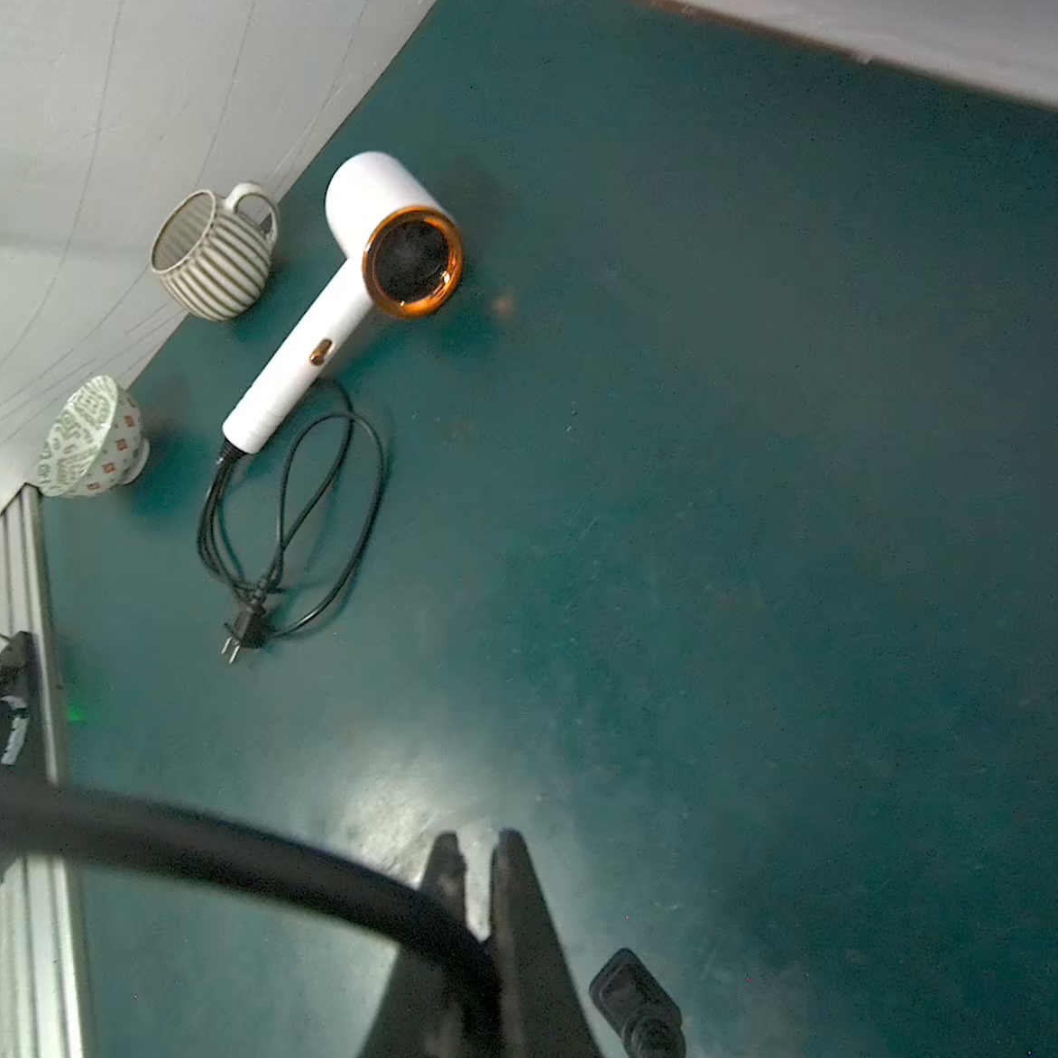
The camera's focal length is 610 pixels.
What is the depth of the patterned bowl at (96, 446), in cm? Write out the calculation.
Real span ≈ 9.2 cm
Opposite edges: (68, 496), (129, 395)
Span in the image = √((129 − 68)² + (496 − 395)²) = 118 px
Distance = focal length × real span / span in the image = 610 × 9.2 / 118 = 47.6 cm
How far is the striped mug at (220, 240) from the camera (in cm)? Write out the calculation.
Real span ≈ 12.2 cm
Opposite edges: (186, 309), (250, 182)
Span in the image = √((250 − 186)² + (309 − 182)²) = 142 px
Distance = focal length × real span / span in the image = 610 × 12.2 / 142 = 52.4 cm
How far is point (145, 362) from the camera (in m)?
0.675
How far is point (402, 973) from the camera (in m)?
0.068
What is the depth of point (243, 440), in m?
0.444
